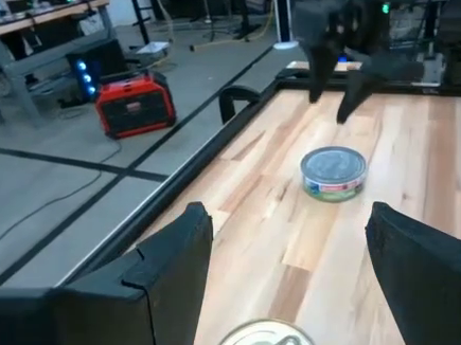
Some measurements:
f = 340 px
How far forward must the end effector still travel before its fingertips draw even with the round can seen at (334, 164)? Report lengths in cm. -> ~35 centimetres.
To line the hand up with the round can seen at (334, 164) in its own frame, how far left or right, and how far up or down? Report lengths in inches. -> Right by 4 inches and down by 4 inches.
